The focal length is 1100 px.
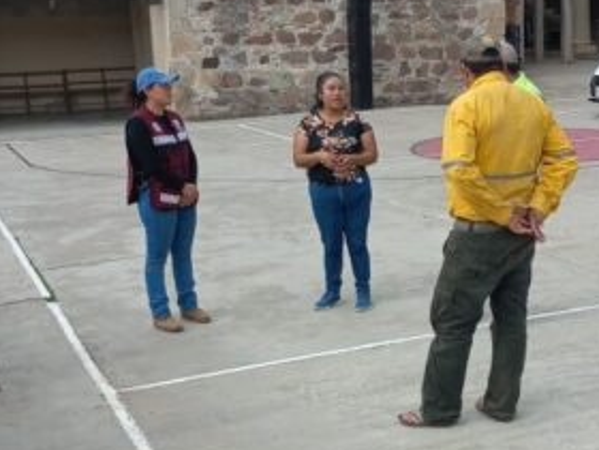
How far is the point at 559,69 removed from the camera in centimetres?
2400

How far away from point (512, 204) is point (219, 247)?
4579mm

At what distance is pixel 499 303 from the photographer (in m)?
5.09

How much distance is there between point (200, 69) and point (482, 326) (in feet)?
44.2

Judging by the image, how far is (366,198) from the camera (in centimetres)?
712

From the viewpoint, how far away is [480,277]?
195 inches

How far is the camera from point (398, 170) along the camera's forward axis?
12.7m

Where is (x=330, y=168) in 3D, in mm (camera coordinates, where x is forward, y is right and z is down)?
(6933, 200, -353)

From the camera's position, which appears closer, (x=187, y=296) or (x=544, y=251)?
(x=187, y=296)

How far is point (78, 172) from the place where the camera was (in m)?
14.0

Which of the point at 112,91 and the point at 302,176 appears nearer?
the point at 302,176

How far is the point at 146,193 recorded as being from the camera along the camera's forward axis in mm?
6844

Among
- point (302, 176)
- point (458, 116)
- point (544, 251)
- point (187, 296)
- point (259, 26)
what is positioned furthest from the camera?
point (259, 26)

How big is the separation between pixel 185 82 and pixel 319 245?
10939mm

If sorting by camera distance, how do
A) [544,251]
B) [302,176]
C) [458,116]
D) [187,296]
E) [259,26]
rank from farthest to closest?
[259,26] → [302,176] → [544,251] → [187,296] → [458,116]

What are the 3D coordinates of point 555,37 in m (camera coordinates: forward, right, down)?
(28.19, 6.58, -4.81)

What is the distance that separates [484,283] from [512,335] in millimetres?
310

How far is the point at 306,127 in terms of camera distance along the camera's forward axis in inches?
274

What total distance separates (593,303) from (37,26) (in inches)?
695

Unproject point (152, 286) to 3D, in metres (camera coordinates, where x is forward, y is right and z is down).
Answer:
(6.94, -0.90, 0.38)

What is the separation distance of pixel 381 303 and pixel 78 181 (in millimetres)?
6845

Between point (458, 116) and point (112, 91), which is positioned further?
point (112, 91)

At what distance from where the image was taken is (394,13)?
2050cm
